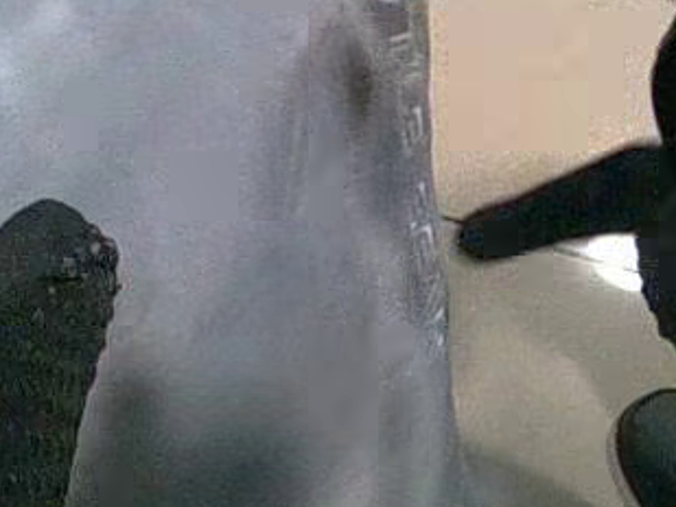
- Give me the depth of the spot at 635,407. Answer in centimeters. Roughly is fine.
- 52 centimeters
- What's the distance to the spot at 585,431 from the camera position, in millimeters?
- 532 millimeters
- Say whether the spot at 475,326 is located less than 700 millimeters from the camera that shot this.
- yes
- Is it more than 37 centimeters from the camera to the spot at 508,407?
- yes
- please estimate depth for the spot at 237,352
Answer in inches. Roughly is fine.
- 10 inches
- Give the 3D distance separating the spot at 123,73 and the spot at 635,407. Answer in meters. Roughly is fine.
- 0.39 meters
